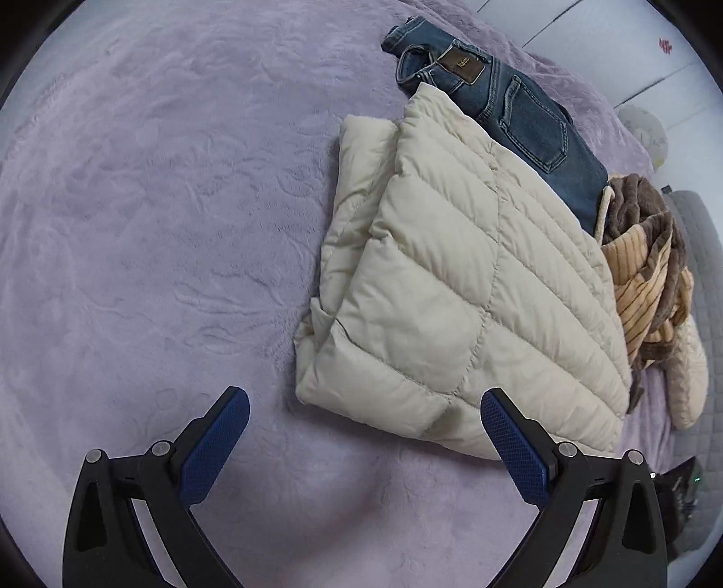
Prompt: Could you work out the distance between the lilac bed cover at x=158, y=225 and the point at x=393, y=435?
Response: 19.6 centimeters.

Prompt: From where the camera stands, is the point at x=524, y=488 or the lilac bed cover at x=158, y=225 closer?
Response: The point at x=524, y=488.

Prompt: how far behind the point at x=401, y=423, depth-wise, is the point at x=368, y=124?
Response: 2.7 centimeters.

Prompt: What's the depth to the point at x=443, y=538?
Response: 16.1 centimeters.

